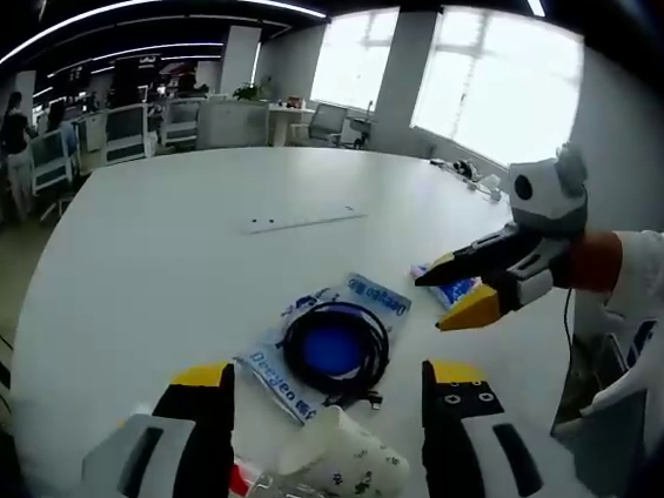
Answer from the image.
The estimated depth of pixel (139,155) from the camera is 64.0 in.
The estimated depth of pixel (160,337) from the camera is 8.6 in.
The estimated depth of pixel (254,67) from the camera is 170.7 in.
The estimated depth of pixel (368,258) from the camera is 16.9 in.
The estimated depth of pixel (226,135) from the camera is 52.8 in.
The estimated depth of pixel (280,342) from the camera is 9.7 in.
